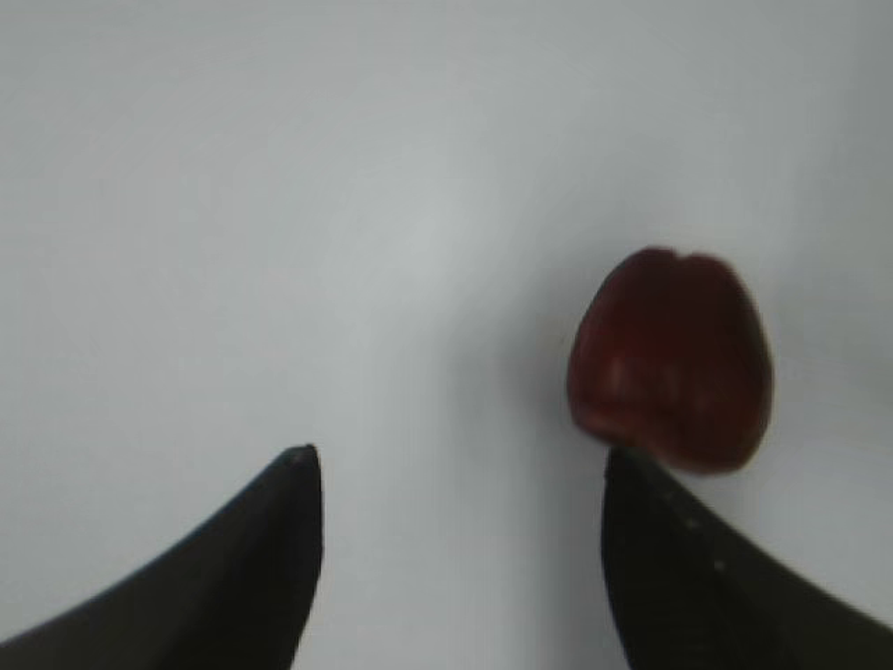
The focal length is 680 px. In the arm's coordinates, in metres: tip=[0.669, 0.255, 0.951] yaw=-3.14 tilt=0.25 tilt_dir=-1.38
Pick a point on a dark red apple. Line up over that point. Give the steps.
Dark red apple: at (673, 362)
Where the gripper would land: (477, 345)
Offset right in the picture ≈ 0.067 m
Offset up in the picture ≈ 0.006 m (as if seen from straight overhead; perspective puts the point's pixel below the landing spot)
Picture right, in the arm's axes = (cos(yaw), sin(yaw)) = (cos(-3.14), sin(-3.14)) = (-1.000, -0.002)
Picture up, in the arm's axes = (-sin(yaw), cos(yaw)) = (0.002, -1.000)
Move = offset right × picture right + offset up × picture up = 0.067 × (-1.000, -0.002) + 0.006 × (0.002, -1.000) = (-0.067, -0.006) m
Goal = tip + move = (0.669, 0.255) + (-0.067, -0.006) = (0.602, 0.249) m
Distance to move = √((-0.067)² + (-0.006)²) = 0.067 m
Already lined up (within 0.02 m)? 0.067 ≥ 0.02, so no
